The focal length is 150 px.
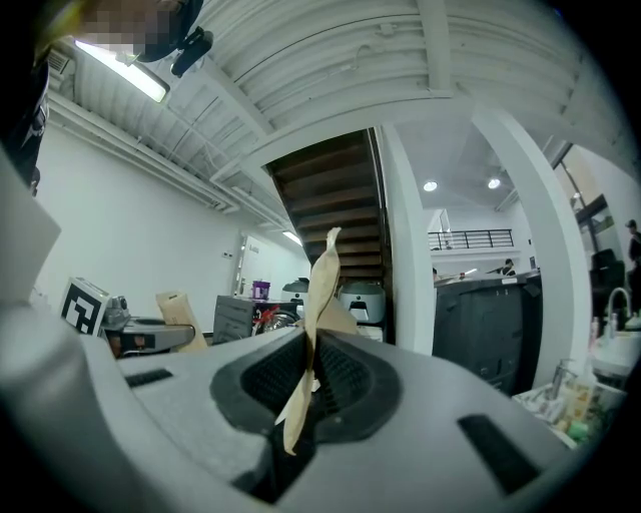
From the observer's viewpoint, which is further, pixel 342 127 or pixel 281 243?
pixel 281 243

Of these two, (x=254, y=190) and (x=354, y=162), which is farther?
(x=254, y=190)

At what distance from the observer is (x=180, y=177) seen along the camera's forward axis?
1.465 meters

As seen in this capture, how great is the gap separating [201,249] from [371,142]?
2775 millimetres

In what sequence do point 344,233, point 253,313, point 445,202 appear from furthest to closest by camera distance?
point 445,202 > point 344,233 > point 253,313

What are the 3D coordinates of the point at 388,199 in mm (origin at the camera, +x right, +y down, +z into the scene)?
(1029, -777, 1899)

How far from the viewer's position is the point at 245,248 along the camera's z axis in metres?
2.826

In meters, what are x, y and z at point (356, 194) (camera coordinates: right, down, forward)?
(0.501, -0.724, 1.682)

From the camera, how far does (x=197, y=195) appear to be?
192.4cm

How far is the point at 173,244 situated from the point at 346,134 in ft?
8.789

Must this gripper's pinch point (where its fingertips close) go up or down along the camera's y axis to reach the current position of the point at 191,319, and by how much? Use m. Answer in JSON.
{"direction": "down", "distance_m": 0.046}

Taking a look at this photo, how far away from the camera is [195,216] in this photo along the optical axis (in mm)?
2049

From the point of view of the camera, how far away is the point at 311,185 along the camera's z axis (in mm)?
1738

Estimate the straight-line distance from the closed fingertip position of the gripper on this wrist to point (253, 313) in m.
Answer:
1.017

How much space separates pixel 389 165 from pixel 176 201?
280.8cm

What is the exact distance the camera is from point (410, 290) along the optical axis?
2.657 ft

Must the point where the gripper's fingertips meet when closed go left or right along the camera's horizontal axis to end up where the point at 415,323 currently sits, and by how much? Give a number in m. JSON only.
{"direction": "right", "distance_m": 0.504}

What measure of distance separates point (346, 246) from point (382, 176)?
1.129 meters

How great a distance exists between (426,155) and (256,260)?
5.150 meters

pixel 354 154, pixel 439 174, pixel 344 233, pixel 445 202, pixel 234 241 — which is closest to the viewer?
pixel 354 154

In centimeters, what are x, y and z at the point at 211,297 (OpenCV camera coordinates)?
(-172.9, 69.9, 224.6)

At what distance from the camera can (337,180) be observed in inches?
64.08

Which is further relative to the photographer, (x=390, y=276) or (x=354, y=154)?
(x=390, y=276)

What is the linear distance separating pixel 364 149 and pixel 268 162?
41.27 inches

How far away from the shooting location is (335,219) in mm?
1974

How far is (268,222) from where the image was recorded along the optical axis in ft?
10.027

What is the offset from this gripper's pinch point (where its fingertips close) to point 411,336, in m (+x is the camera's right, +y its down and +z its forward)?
(0.541, 0.387, 0.582)
